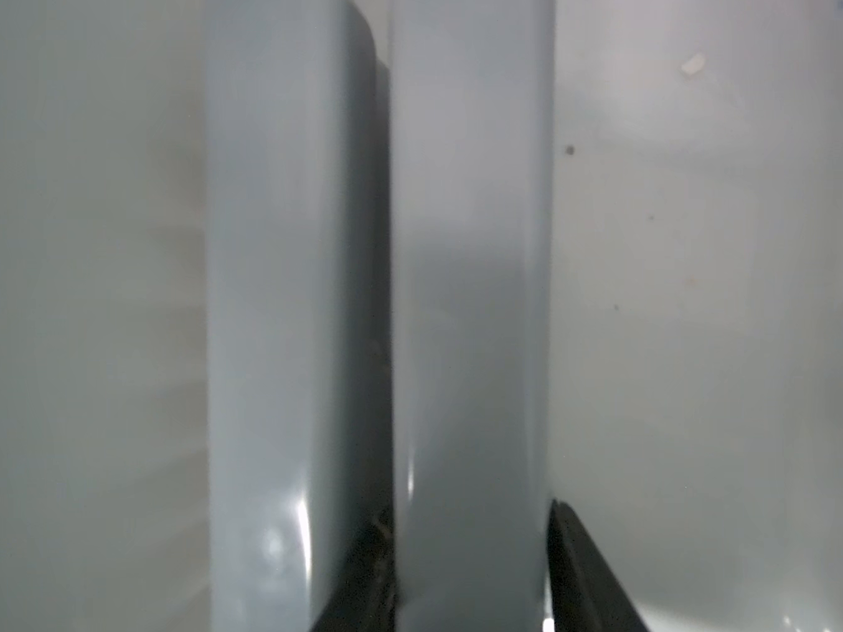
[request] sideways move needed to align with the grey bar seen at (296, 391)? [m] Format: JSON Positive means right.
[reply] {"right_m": -0.032}
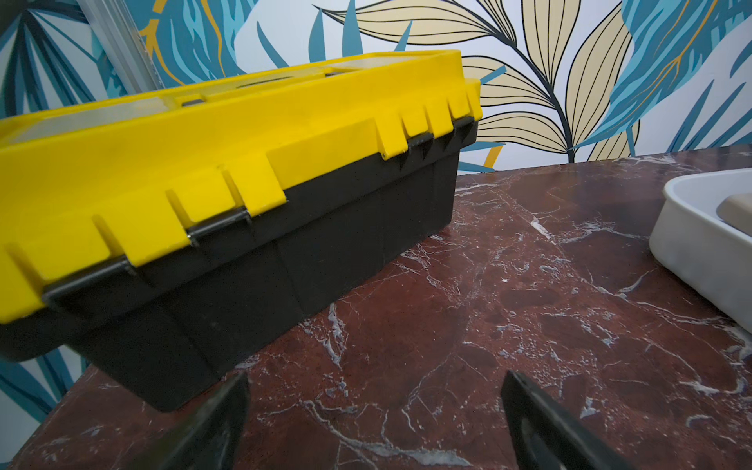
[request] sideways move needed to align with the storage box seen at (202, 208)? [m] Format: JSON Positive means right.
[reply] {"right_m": -0.089}
